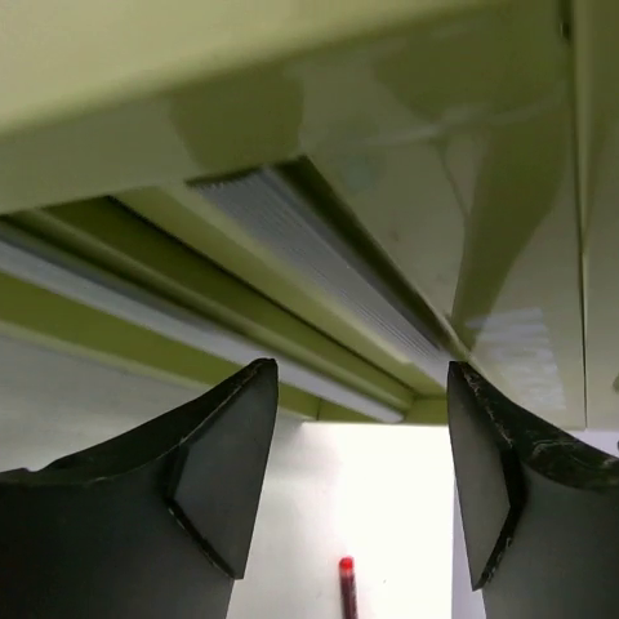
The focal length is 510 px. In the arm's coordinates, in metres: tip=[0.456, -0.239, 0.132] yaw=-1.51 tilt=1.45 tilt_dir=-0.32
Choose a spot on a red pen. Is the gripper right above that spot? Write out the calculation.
Red pen: at (346, 564)
Where the gripper would land: (360, 371)
Error right in the image ≈ 0.249 m (measured parallel to the ground, though from here the point appears left of the landing spot)
Error up in the image ≈ -0.100 m
Image right, in the arm's axes = (cos(yaw), sin(yaw)) = (cos(-1.51), sin(-1.51)) = (0.061, -0.998)
Image up, in the arm's axes = (-sin(yaw), cos(yaw)) = (0.998, 0.061)
Move = error right × image right + error up × image up = 0.249 × (0.061, -0.998) + (-0.100) × (0.998, 0.061) = (-0.085, -0.255) m
Target = tip + move = (0.456, -0.239) + (-0.085, -0.255) = (0.371, -0.494) m
Length of the move = √((-0.085)² + (-0.255)²) = 0.269 m
Lined up (within 0.02 m)? 0.269 ≥ 0.02, so no
